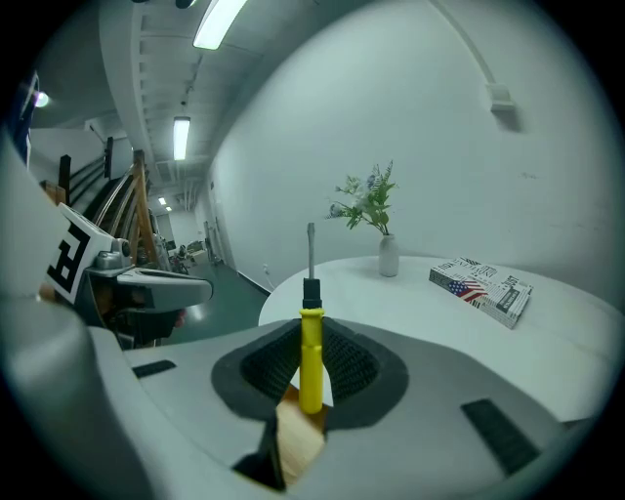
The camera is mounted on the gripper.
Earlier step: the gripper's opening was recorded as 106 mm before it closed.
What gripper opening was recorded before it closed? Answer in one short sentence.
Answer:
The recorded gripper opening was 106 mm.
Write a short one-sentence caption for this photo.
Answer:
A gripper holds a yellow screwdriver upright near a white table with a vase of flowers.
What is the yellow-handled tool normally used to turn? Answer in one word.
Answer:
Screws
If I drew a straight line from the screwdriver at (311, 343) to pixel (254, 121), how long would it be? (in centimetres) Use a full sentence.
Answer:
The distance separating the screwdriver at (311, 343) and pixel (254, 121) is roughly 166.7 cm.
Please give distance of pixel (192, 309) from pixel (319, 203). (in centimetres) Use a full sentence.
Answer:
The actual distance between pixel (192, 309) and pixel (319, 203) is close to 211.6 cm.
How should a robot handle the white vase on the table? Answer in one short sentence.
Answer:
Grip it gently and keep it upright so that it doesn't tip over or break.
